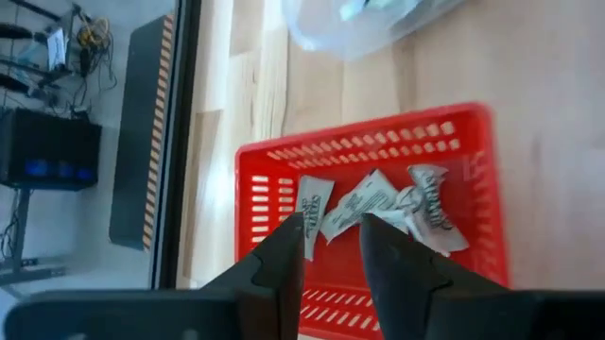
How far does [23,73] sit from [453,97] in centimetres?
380.7

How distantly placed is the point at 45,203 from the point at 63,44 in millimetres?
1273

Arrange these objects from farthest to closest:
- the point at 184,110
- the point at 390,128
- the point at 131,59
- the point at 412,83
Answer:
1. the point at 131,59
2. the point at 184,110
3. the point at 412,83
4. the point at 390,128

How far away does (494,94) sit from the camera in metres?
0.18

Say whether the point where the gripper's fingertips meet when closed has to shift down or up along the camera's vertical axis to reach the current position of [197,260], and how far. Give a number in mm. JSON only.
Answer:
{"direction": "down", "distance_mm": 66}

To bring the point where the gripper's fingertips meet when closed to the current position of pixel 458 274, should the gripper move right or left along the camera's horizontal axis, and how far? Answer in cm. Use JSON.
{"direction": "right", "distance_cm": 2.2}

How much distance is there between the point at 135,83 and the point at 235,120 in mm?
1987

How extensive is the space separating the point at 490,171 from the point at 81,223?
2.59 meters

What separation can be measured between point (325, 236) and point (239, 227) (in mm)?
61

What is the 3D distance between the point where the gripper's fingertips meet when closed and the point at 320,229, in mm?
114

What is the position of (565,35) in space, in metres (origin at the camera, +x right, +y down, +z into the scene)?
(0.140, -0.075, 0.164)

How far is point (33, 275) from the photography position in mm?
2082

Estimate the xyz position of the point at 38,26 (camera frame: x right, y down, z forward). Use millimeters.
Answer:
(-2412, -1326, 2740)

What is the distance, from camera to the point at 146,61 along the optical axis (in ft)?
6.18

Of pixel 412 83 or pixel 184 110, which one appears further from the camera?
pixel 184 110

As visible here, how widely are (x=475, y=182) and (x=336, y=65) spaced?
0.14 m

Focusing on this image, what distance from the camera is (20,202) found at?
2.05 m

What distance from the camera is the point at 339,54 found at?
23.8 cm

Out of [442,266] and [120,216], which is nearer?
[442,266]

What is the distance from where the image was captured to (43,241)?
2.42m

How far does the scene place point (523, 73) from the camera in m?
0.17

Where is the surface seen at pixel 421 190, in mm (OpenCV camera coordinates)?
(69, 10, 182)

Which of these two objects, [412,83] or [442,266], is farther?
[412,83]

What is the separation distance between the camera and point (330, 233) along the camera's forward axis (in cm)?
21.6

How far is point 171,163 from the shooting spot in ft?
1.03

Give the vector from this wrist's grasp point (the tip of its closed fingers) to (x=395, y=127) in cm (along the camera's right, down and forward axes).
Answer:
(3.6, -4.3, 4.8)

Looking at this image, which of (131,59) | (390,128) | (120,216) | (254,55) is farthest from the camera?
(131,59)
